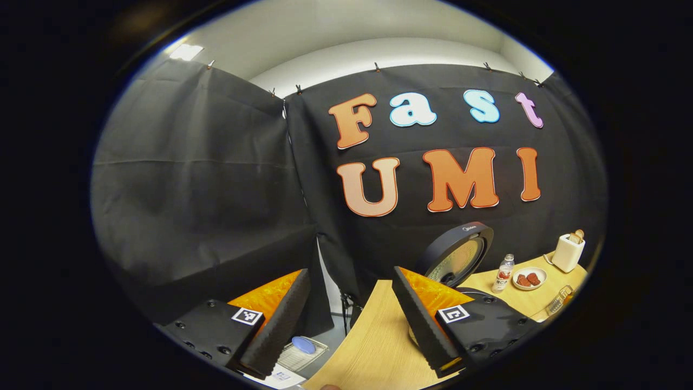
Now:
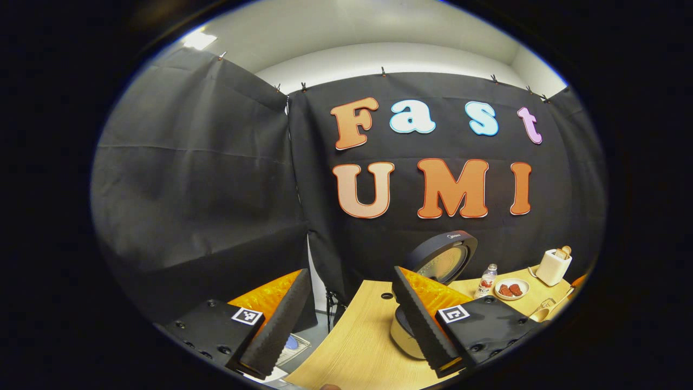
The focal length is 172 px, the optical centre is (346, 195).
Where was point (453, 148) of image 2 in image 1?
[457, 138]
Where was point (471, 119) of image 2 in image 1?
[471, 107]
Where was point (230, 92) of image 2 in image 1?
[224, 100]
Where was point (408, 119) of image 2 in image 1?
[408, 113]
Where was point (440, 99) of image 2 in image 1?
[437, 90]
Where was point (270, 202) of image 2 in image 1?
[276, 207]
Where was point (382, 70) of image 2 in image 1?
[376, 66]
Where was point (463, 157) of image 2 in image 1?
[468, 146]
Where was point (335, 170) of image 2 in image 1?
[340, 170]
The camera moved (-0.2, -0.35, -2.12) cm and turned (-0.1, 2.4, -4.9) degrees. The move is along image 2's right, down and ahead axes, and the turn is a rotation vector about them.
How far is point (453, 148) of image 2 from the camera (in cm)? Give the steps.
Same point in image 1: (457, 138)
Lens distortion: too large to triangulate
Depth by eye ≈ 69.2 cm
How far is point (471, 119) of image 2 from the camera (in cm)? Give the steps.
Same point in image 1: (471, 107)
Lens distortion: too large to triangulate
Depth by eye ≈ 64.2 cm
